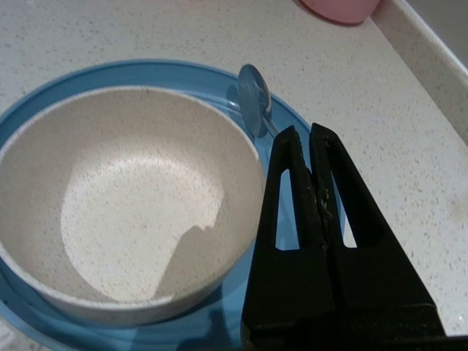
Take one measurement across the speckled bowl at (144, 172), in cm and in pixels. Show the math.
Physical size: about 12.0 cm
Opposite edges: (44, 296), (202, 103)
Apparent size = sqrt((202 - 44)^2 + (296 - 103)^2) = 249 px
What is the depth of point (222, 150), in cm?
21.8
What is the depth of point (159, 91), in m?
0.202
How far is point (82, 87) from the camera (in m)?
0.233
